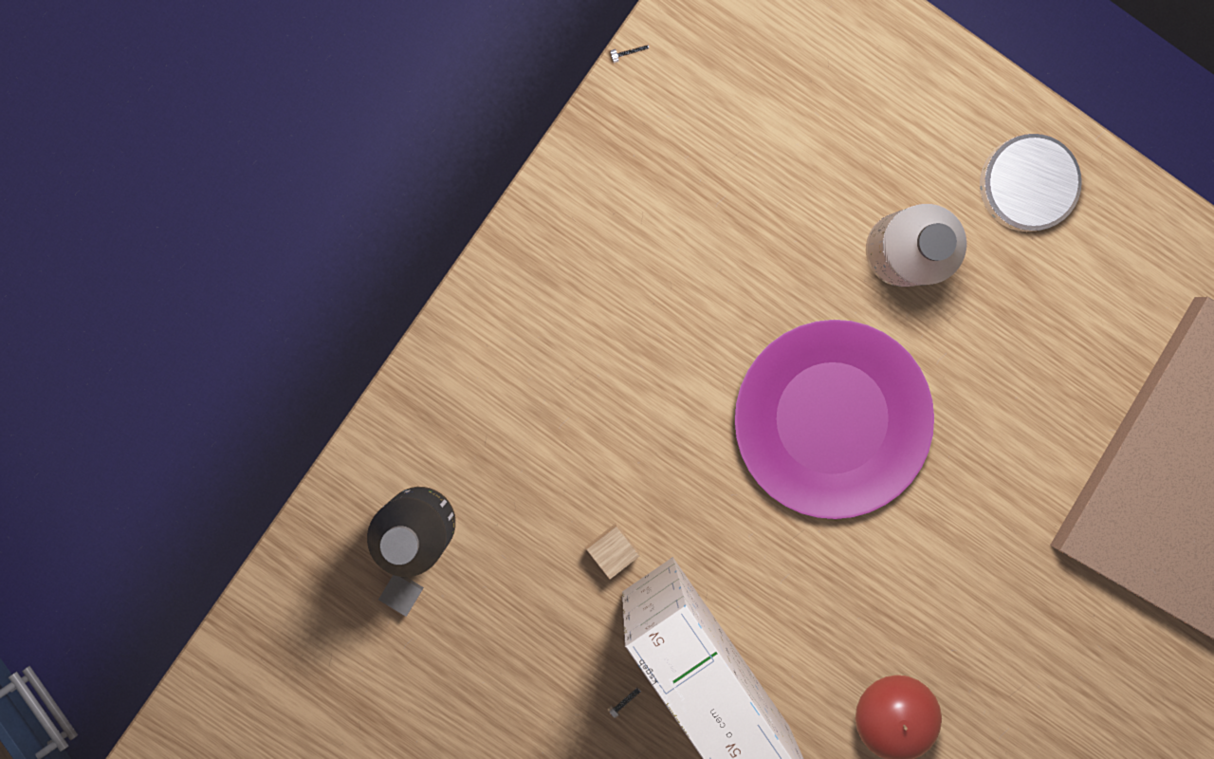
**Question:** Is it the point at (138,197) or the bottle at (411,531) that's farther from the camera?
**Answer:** the point at (138,197)

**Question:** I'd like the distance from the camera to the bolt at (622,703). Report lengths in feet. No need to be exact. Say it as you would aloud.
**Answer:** six feet

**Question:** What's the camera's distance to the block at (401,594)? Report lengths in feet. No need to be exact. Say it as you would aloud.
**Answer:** six feet

